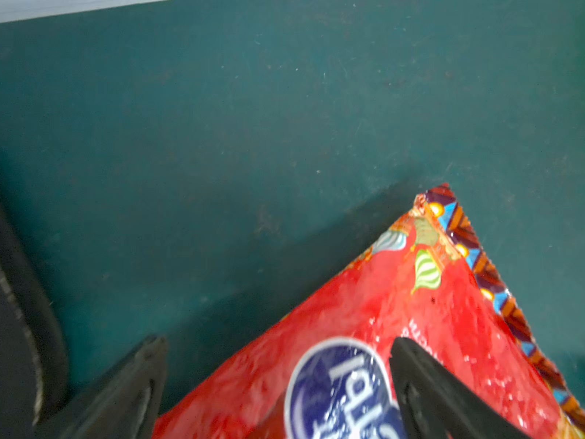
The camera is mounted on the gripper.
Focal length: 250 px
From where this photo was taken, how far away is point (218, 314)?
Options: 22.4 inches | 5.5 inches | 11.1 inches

5.5 inches

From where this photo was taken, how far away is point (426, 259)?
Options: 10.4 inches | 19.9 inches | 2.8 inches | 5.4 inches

5.4 inches

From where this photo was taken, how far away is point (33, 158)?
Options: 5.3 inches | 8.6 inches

5.3 inches

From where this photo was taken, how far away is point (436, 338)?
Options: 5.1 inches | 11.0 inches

5.1 inches

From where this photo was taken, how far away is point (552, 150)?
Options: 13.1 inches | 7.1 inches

7.1 inches

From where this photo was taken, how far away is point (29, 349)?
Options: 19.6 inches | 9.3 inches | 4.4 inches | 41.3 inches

4.4 inches

